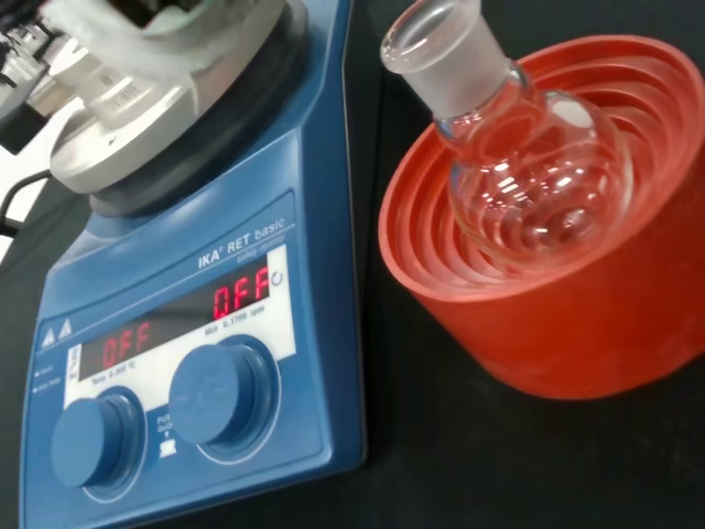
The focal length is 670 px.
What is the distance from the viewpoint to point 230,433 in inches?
8.09

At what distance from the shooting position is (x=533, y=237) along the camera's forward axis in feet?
0.575

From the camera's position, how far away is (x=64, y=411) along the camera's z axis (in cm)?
24.8

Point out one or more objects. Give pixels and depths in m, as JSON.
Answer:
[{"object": "round-bottom flask", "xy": [518, 165], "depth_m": 0.174}]

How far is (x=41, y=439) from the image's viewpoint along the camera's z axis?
27.3cm

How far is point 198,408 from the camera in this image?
0.209 metres

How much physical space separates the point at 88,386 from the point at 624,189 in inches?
8.18

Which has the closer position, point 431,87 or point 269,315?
point 431,87

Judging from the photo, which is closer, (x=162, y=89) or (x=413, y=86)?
(x=413, y=86)

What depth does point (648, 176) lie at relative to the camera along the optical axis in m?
0.169

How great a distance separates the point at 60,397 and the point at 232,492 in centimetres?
10.4

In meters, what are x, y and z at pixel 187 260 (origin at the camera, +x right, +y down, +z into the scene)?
(-0.064, -0.002, 0.256)

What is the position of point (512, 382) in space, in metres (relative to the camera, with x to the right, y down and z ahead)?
(0.046, 0.034, 0.196)

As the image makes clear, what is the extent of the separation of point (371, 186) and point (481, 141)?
12.0cm

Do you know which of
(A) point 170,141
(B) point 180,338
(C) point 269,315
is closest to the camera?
(C) point 269,315

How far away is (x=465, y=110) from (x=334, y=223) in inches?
3.30

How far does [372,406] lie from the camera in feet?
0.745

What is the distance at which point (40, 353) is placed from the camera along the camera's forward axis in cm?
29.5
